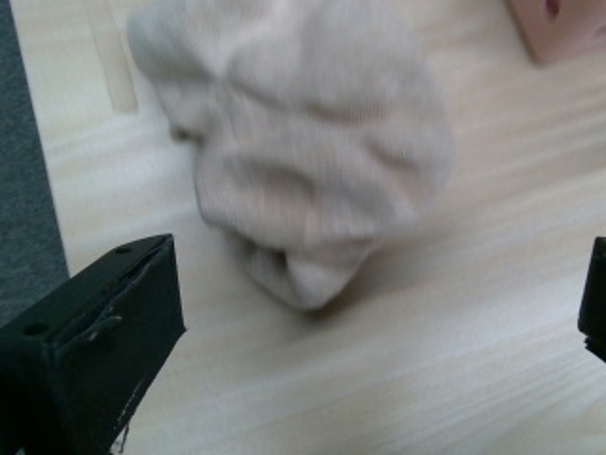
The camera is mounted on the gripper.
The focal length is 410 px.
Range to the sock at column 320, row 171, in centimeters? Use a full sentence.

The sock at column 320, row 171 appears at a camera distance of 11.6 cm.

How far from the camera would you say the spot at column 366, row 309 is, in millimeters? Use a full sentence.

Seen from the camera, the spot at column 366, row 309 lies at a depth of 150 mm.

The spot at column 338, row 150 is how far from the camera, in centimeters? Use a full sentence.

Relative to the camera, the spot at column 338, row 150 sits at a depth of 11.5 cm.

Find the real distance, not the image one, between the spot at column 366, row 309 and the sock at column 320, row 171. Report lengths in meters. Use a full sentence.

The straight-line distance between the spot at column 366, row 309 and the sock at column 320, row 171 is 0.060 m.

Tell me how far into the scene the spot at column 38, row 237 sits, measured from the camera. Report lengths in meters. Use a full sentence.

Measured from the camera, the spot at column 38, row 237 is 0.823 m away.

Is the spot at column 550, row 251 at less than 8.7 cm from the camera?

No.

